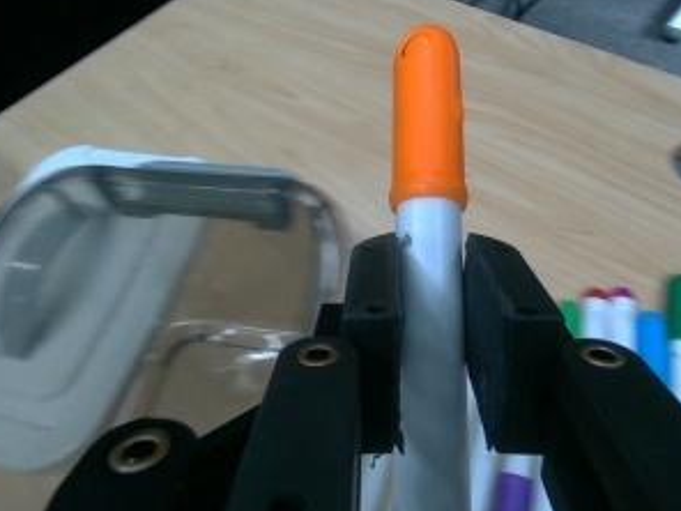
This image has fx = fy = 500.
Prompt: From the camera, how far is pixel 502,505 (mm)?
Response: 244

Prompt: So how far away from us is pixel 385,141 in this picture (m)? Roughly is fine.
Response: 0.41

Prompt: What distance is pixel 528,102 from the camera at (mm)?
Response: 408

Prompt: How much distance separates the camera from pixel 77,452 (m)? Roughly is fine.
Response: 0.30

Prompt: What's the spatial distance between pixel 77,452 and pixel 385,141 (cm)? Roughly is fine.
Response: 30

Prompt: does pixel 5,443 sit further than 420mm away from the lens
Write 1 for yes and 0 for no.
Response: 0

